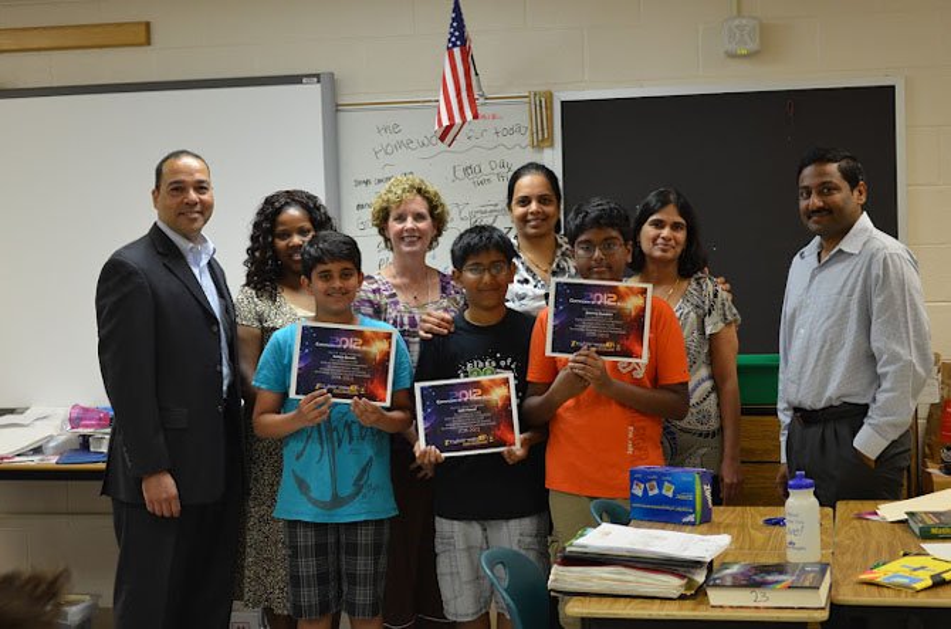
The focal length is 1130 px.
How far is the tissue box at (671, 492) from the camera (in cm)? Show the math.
Edge pixels: (629, 495), (712, 495)
Actual span ≈ 21.9 cm
Apparent span = 712 - 629 = 83 px
Depth = focal length × actual span / apparent span = 1130 × 21.9 / 83 = 298.2 cm
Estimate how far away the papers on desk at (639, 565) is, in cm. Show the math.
Edge pixels: (557, 556), (713, 561)
Actual span ≈ 32.9 cm
Apparent span = √((713 - 557)² + (561 - 556)²) = 156 px
Depth = focal length × actual span / apparent span = 1130 × 32.9 / 156 = 238.3 cm
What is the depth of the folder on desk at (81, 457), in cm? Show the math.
Edge pixels: (57, 457), (107, 457)
Actual span ≈ 21.0 cm
Apparent span = 107 - 57 = 50 px
Depth = focal length × actual span / apparent span = 1130 × 21.0 / 50 = 474.6 cm
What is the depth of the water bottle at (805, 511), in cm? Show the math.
Edge pixels: (801, 471), (802, 562)
Actual span ≈ 20.5 cm
Apparent span = √((802 - 801)² + (562 - 471)²) = 91 px
Depth = focal length × actual span / apparent span = 1130 × 20.5 / 91 = 254.6 cm
